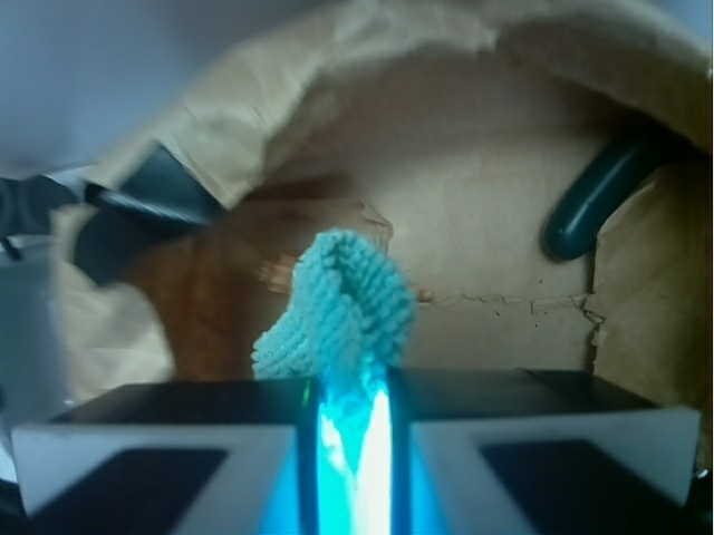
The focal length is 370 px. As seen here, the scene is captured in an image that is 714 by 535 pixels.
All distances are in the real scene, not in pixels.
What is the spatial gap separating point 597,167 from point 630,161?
0.043 ft

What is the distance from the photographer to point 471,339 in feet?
0.619

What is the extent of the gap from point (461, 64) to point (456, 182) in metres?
0.057

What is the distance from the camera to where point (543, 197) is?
174 mm

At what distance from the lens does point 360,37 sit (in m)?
0.085

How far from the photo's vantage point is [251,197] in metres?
0.199

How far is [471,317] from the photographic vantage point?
0.187 meters

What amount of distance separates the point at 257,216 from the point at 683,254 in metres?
0.213

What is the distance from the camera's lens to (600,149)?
0.162 m

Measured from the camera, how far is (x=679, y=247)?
159 mm

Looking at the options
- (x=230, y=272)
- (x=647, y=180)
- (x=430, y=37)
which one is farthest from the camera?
(x=230, y=272)

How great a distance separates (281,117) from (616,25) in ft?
0.279

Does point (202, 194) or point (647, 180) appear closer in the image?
point (202, 194)

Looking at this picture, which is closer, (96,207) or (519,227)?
(96,207)

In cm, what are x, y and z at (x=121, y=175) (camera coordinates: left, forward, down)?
(5.6, 9.1, -2.5)

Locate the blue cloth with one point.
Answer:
(340, 305)

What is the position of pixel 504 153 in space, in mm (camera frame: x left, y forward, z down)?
(-80, 174, -58)

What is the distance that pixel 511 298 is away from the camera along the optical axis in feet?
0.599
